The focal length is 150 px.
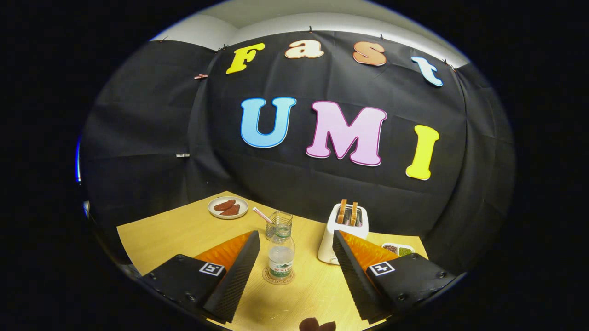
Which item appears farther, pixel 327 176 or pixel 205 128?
pixel 205 128

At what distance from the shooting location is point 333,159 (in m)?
0.651

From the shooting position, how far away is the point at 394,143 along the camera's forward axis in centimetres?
55.0

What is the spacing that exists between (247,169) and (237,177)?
114mm

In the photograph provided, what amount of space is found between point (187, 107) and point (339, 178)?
3.900 ft

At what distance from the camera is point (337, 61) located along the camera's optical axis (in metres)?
0.541

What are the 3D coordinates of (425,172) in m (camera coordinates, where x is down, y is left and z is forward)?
(0.006, -0.586, 0.518)

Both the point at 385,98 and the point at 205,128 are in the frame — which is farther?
the point at 205,128

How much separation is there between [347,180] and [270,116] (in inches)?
20.33

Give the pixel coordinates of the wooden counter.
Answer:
(175, 234)

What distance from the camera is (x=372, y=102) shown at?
0.544m

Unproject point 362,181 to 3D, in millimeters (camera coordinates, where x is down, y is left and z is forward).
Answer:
(52, -283, 626)

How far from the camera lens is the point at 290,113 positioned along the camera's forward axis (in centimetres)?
67.4

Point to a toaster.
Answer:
(343, 230)

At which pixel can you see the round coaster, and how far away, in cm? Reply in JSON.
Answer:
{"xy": [280, 282], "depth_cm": 27.6}

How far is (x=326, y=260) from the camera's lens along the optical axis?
360mm

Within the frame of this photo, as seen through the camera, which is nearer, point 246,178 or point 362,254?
point 362,254

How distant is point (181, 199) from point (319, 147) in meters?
1.111

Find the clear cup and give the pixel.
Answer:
[279, 223]

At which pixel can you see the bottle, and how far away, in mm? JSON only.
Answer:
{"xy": [281, 257], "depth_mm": 247}

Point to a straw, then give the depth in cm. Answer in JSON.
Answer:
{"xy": [262, 214], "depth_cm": 44.6}

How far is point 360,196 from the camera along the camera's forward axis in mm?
641

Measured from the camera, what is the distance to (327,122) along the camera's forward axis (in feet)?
2.053
